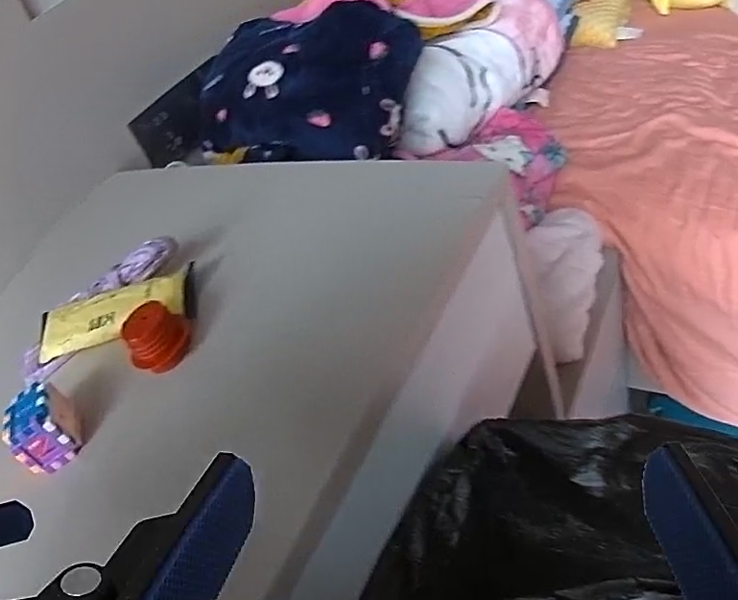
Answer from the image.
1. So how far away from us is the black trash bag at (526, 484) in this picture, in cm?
Estimated at 35.8 centimetres.
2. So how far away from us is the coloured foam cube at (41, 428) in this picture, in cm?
Estimated at 31.4 centimetres.
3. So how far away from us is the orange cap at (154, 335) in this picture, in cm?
Estimated at 34.1 centimetres.
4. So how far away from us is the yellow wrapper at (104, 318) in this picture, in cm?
Estimated at 39.3 centimetres.
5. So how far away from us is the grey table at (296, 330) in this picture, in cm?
Estimated at 34.0 centimetres.
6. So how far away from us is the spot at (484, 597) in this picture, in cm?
Estimated at 40.2 centimetres.
